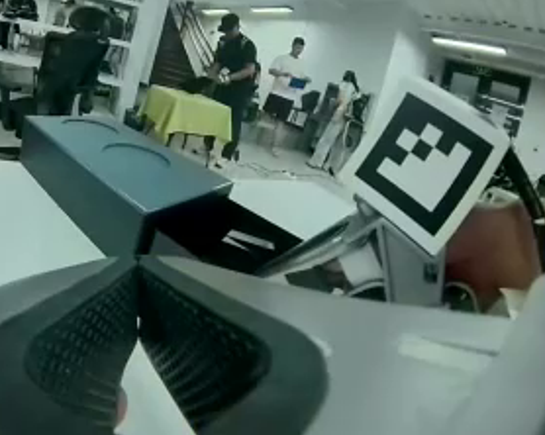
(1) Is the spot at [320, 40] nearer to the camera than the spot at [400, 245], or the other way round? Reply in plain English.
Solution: Between the spot at [400, 245] and the spot at [320, 40], the lens is nearest to the spot at [400, 245].
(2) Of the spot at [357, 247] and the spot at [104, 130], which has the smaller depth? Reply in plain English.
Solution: Comparing the spot at [357, 247] with the spot at [104, 130], the nearer to the camera is the spot at [357, 247].
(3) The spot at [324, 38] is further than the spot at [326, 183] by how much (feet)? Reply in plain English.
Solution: In this image, the spot at [324, 38] is behind the spot at [326, 183] by roughly 2.4 ft.
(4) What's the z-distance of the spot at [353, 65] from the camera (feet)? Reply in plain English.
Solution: From the viewpoint of this photo, the spot at [353, 65] is 16.3 ft away.
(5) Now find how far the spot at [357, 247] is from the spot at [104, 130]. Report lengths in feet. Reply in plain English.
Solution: The spot at [357, 247] lies at a distance from the spot at [104, 130] of about 1.1 ft.
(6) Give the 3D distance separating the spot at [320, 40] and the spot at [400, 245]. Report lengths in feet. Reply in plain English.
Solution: The 3D distance between the spot at [320, 40] and the spot at [400, 245] comes to 19.8 ft.
